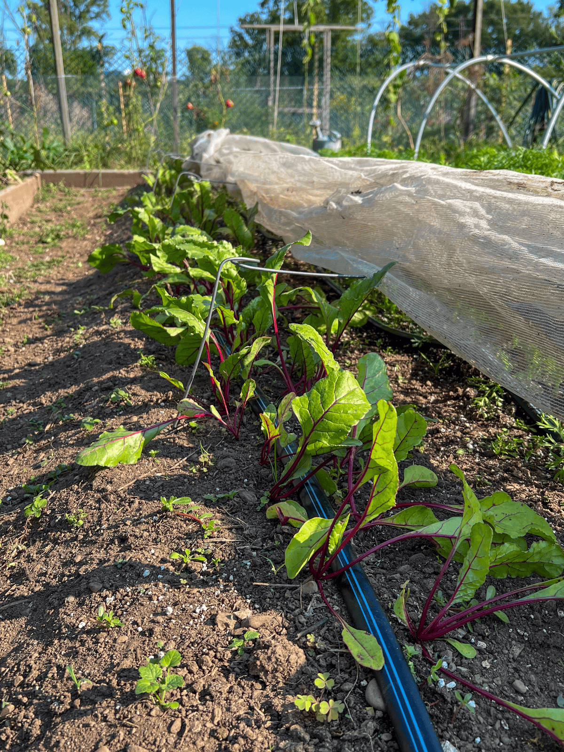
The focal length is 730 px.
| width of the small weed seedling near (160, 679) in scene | 5 cm |
